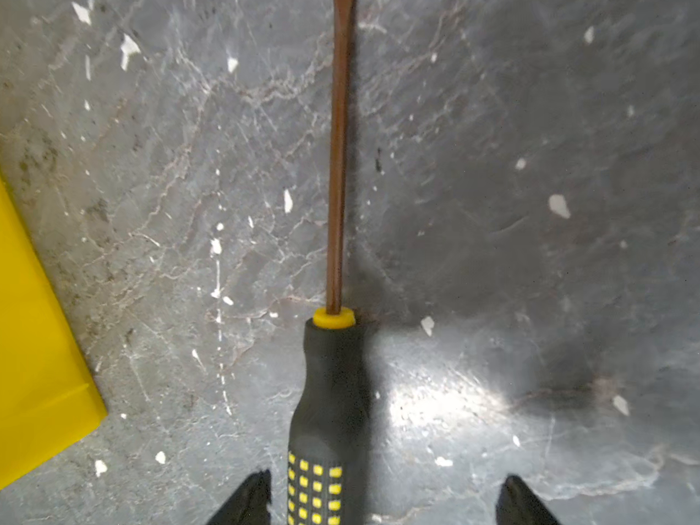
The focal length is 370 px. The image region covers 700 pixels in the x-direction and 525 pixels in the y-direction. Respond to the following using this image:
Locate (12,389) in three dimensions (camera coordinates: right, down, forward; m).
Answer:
(-0.142, 0.051, 0.171)

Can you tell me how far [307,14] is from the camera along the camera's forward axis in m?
0.115

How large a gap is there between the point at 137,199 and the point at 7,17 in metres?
0.088

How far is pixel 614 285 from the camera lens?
0.310 ft

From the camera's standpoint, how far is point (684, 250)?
0.086 m

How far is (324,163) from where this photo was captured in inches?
4.87

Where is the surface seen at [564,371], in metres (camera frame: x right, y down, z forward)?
(0.065, 0.031, 0.104)

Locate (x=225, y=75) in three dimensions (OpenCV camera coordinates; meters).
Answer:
(-0.041, -0.059, 0.132)

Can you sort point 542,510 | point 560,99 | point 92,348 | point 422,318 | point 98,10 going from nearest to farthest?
point 542,510
point 560,99
point 422,318
point 98,10
point 92,348

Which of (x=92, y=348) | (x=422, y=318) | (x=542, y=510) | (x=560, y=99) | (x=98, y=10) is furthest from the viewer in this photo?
(x=92, y=348)

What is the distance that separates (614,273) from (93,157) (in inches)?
7.71

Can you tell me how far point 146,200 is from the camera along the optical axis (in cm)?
15.9

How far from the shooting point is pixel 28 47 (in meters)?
0.168

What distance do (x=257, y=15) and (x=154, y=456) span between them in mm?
190

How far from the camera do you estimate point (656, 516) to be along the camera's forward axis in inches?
3.93

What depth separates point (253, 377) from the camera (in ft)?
0.507

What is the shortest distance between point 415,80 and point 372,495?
0.139m

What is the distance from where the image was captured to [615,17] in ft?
0.274

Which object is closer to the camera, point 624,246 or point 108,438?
point 624,246

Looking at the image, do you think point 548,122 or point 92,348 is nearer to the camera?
point 548,122

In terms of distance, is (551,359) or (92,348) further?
(92,348)

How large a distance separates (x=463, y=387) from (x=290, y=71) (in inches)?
4.36

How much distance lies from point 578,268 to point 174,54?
0.148 meters
